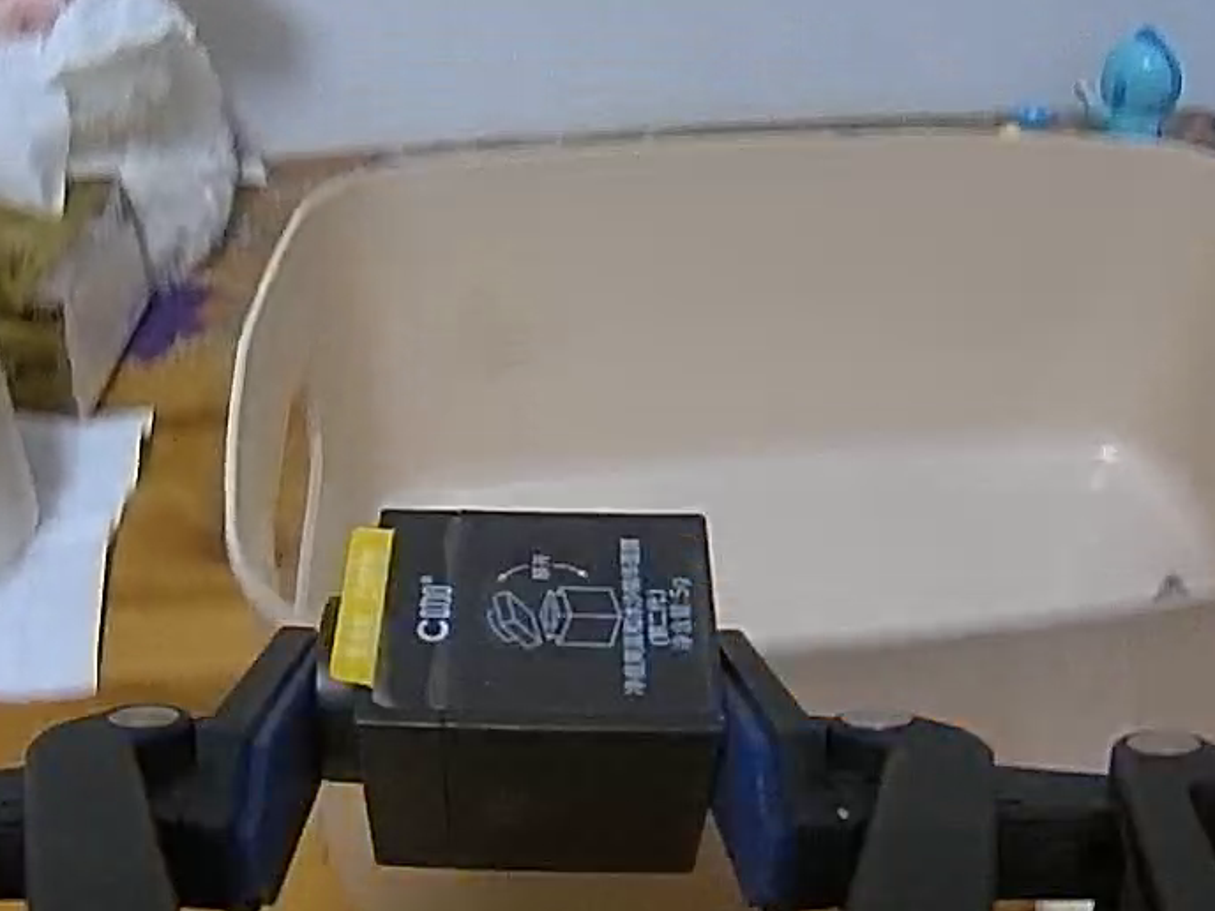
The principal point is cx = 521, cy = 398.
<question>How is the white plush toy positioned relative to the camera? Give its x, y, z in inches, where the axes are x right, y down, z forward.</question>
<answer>(-7.2, -4.4, 19.7)</answer>
